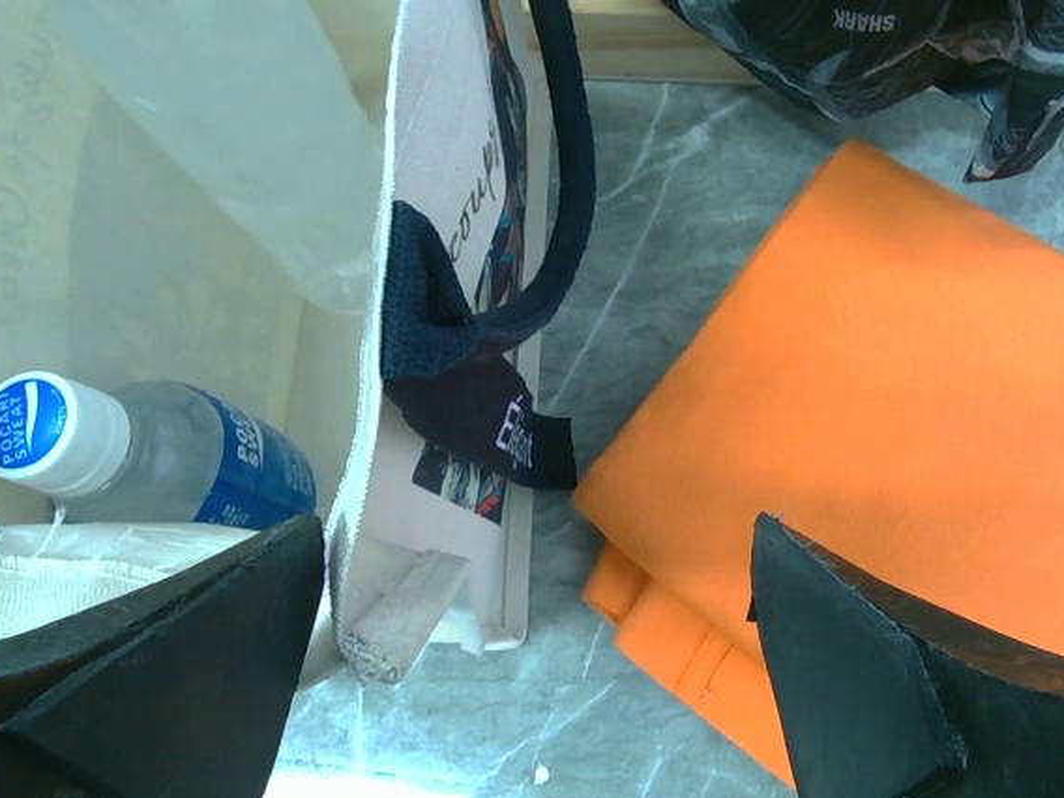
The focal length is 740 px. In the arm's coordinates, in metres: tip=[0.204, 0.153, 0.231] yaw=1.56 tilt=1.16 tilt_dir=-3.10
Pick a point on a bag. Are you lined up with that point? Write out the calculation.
Bag: pixel (1021, 57)
Going straight down, the gripper lands at: (603, 608)
Gap right in the image ≈ 0.171 m
Gap up in the image ≈ 0.199 m
Image right, in the arm's axes = (cos(yaw), sin(yaw)) = (cos(1.56), sin(1.56)) = (0.011, 1.000)
Image up, in the arm's axes = (-sin(yaw), cos(yaw)) = (-1.000, 0.011)
Move = gap right · image right + gap up · image up = 0.171 · (0.011, 1.000) + 0.199 · (-1.000, 0.011) = (-0.197, 0.173) m
Goal = tip + move = (0.204, 0.153) + (-0.197, 0.173) = (0.007, 0.326) m
Distance to move = √((-0.197)² + 0.173²) = 0.262 m
Lined up (within 0.02 m)? 0.262 ≥ 0.02, so no
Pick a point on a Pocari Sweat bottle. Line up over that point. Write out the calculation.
Pocari Sweat bottle: pixel (156, 450)
Going straight down, the gripper lands at: (603, 608)
Gap right in the image ≈ -0.120 m
Gap up in the image ≈ 0.035 m
Image right, in the arm's axes = (cos(yaw), sin(yaw)) = (cos(1.56), sin(1.56)) = (0.011, 1.000)
Image up, in the arm's axes = (-sin(yaw), cos(yaw)) = (-1.000, 0.011)
Move = gap right · image right + gap up · image up = -0.120 · (0.011, 1.000) + 0.035 · (-1.000, 0.011) = (-0.036, -0.120) m
Goal = tip + move = (0.204, 0.153) + (-0.036, -0.120) = (0.168, 0.033) m
Distance to move = √((-0.036)² + (-0.120)²) = 0.125 m
Lined up before the move (within 0.02 m)? 0.125 ≥ 0.02, so no
